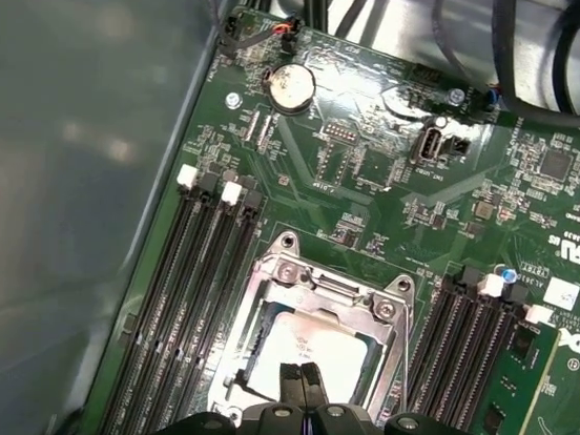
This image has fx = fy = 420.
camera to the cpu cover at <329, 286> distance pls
18.5 centimeters
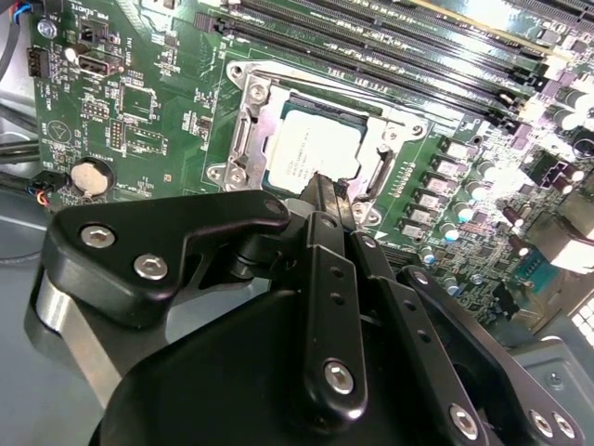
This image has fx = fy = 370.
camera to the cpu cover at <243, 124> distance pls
18.1 centimeters
